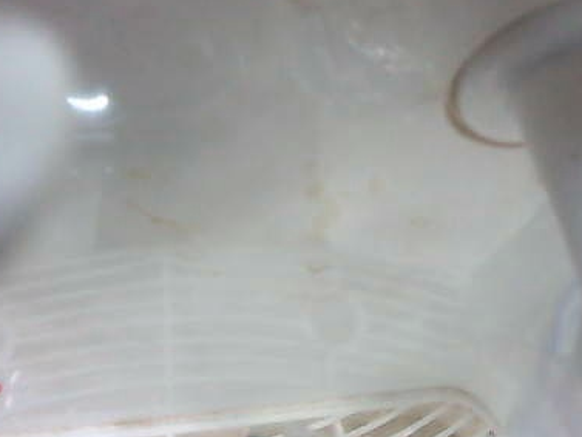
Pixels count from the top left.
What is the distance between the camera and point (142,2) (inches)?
It's about 3.0 in away.
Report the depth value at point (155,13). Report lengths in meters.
Point (155,13) sits about 0.077 m away.
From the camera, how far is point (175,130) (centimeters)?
9.6 cm.
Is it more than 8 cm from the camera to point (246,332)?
Yes
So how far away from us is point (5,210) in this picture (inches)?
Maybe 4.3 in.
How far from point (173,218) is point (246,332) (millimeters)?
Just about 63 mm.
